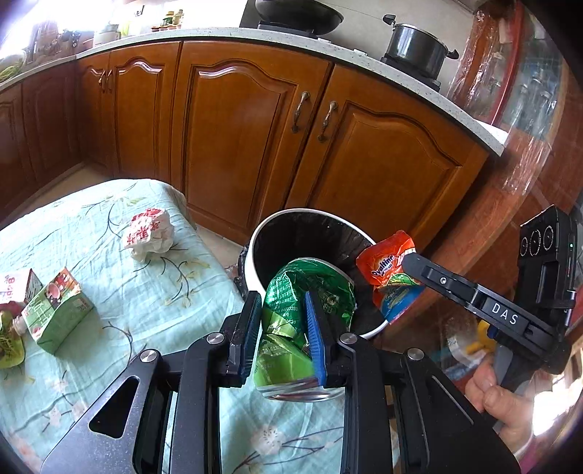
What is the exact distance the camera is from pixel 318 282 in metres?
0.130

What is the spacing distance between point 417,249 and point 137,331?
0.694 metres

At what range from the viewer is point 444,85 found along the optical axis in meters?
0.426

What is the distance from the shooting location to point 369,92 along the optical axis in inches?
15.55

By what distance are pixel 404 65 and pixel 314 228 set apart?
0.620 meters

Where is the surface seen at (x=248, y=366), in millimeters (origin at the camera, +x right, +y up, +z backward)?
(-12, -46, -73)

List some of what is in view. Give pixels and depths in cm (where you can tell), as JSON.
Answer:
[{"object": "white bin", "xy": [262, 233], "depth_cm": 27.5}, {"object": "packet", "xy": [390, 270], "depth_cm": 19.3}, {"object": "green carton", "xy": [58, 310]}, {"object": "pale green flowered cloth", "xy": [146, 292], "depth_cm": 20.0}, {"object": "crushed green can", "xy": [302, 310], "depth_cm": 11.1}]

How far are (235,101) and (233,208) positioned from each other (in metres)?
0.353

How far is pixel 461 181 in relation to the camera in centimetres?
42.0

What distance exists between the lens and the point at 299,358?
90mm

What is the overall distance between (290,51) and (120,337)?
600mm

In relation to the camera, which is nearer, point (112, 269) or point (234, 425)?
point (234, 425)

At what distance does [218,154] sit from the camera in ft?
2.068

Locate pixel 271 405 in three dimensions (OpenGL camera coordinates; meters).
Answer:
(-0.008, -0.143, -0.155)

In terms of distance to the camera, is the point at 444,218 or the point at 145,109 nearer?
the point at 444,218

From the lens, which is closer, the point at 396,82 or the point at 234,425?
the point at 234,425

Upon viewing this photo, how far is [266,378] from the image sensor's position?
0.321 feet

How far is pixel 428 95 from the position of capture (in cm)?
32.1
